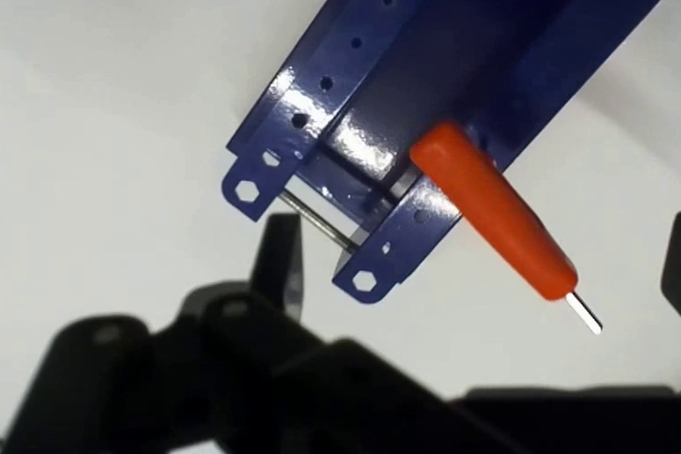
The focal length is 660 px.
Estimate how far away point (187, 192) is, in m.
0.434
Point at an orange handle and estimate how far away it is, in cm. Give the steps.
Position in the image: (451, 160)
Opposite edges: (427, 133), (572, 291)
Span in the image = √((572 − 427)² + (291 − 133)²) = 214 px
Actual span ≈ 8.7 cm
Distance from the camera = focal length × actual span ÷ span in the image = 660 × 8.7 ÷ 214 = 26.8 cm
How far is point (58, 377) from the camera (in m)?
0.095
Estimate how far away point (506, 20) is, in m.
0.341
